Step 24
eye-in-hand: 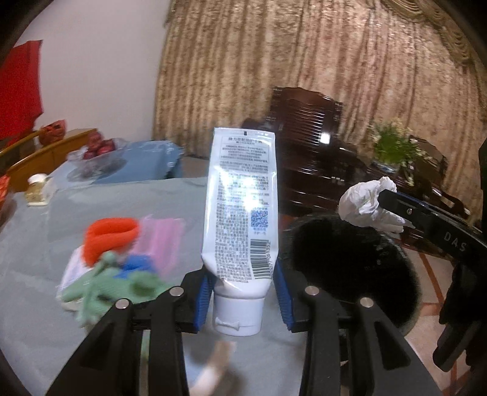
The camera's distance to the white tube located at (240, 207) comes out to 10.8 cm.
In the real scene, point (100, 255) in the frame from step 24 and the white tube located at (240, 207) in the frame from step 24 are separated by 21.8 cm, point to point.
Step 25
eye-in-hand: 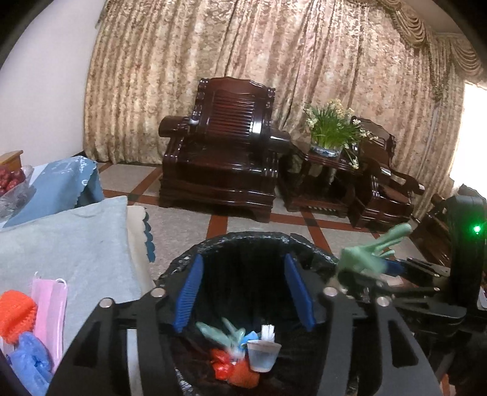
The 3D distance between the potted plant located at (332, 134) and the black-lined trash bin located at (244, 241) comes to 128.3 cm.
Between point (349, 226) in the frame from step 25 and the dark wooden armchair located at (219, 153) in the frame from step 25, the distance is 126.8 cm.
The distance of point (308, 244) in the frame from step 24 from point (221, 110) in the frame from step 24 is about 196.0 cm.
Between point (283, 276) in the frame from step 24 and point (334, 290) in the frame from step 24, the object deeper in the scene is point (334, 290) in the frame from step 24.
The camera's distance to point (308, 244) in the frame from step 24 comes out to 41.4 cm.
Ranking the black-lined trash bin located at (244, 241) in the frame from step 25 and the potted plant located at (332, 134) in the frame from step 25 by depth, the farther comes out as the potted plant.
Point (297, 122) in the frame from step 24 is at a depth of 157.9 cm.
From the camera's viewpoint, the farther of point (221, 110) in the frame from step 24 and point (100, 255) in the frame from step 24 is point (221, 110) in the frame from step 24.
